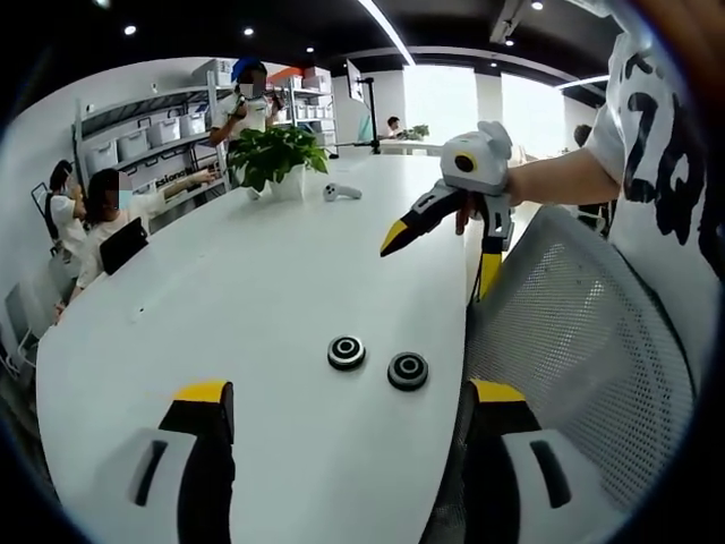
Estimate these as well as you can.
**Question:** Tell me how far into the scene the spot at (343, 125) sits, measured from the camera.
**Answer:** Roughly 445.0 cm from the viewpoint.

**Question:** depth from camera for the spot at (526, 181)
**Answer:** Maybe 25.2 cm.

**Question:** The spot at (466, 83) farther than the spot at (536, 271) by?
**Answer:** by 314.3 cm

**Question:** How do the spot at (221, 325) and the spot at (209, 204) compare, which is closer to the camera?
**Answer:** I'd say the spot at (221, 325).

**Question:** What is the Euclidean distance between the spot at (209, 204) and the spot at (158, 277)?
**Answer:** About 69.6 cm.

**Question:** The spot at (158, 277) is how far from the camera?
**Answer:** Estimated at 47.1 cm.

